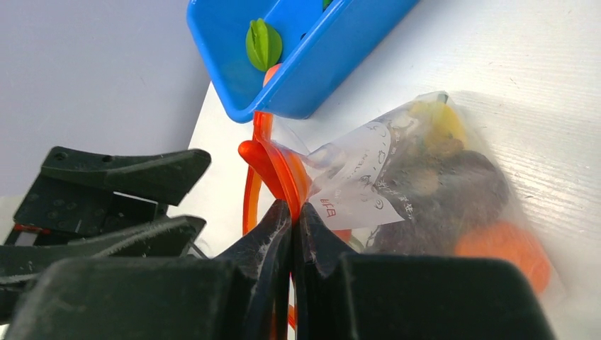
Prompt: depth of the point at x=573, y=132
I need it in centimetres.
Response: 27 cm or so.

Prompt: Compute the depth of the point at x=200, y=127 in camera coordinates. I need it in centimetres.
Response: 67 cm.

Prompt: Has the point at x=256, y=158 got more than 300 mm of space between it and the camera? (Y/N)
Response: N

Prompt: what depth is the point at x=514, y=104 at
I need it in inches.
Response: 12 in from the camera.

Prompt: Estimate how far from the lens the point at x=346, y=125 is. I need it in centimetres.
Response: It's 43 cm away.

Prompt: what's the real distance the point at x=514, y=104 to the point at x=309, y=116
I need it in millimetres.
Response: It comes to 264 mm.

